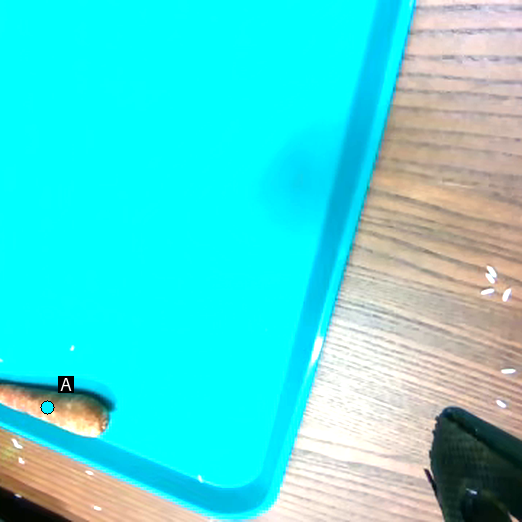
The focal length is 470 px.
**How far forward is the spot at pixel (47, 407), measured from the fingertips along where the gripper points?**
195 millimetres

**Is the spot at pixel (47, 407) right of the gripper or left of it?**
left

